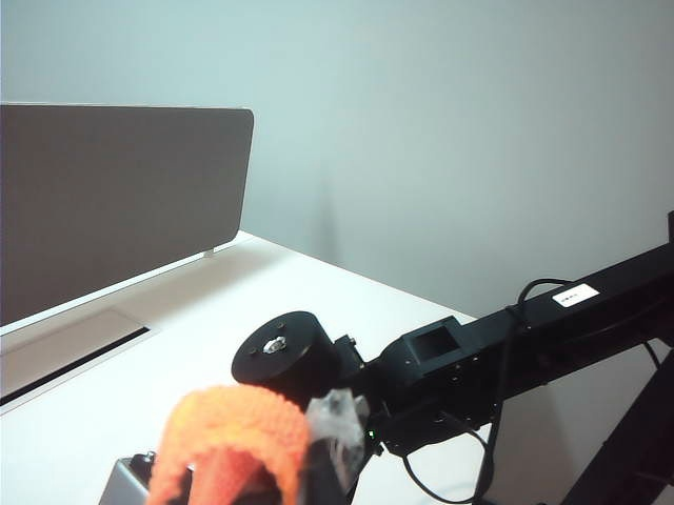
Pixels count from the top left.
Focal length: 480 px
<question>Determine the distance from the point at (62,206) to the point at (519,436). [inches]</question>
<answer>48.6 inches.</answer>
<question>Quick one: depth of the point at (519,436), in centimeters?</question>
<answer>133.2 centimeters.</answer>
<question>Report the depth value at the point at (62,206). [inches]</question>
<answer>28.4 inches.</answer>
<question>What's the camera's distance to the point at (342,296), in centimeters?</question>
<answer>107.7 centimeters.</answer>
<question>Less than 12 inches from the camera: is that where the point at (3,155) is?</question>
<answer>No.</answer>
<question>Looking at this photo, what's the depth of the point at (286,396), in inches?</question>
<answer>10.9 inches.</answer>
